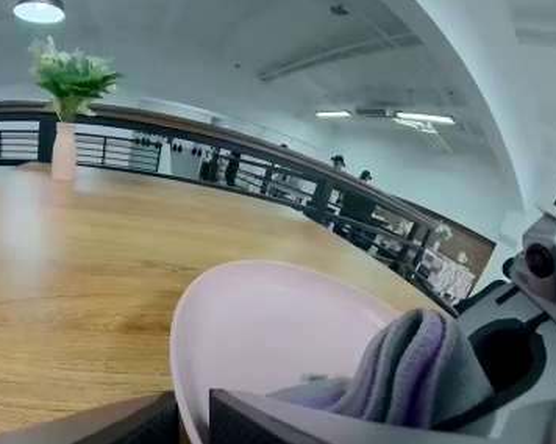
which of the plate at (277, 325) and the surface at (370, 290) does the camera see from farther away
Answer: The surface at (370, 290).
At what distance from the camera does the surface at (322, 72) appear?
Answer: 473.0 cm.
Would you say the surface at (222, 340) or the surface at (233, 227) is farther from the camera?
Answer: The surface at (233, 227).
What's the range from the camera to the surface at (297, 86)?
Answer: 557.1 cm.
Can you see whether the surface at (261, 60) or the surface at (106, 305) is farther from the camera?
Answer: The surface at (261, 60).
Measure the surface at (106, 305) to the plate at (277, 325), straight line.
Answer: 13.2 cm.
How far apart, point to point, are the surface at (322, 72) and the surface at (297, 86)?
Answer: 96.2 cm.
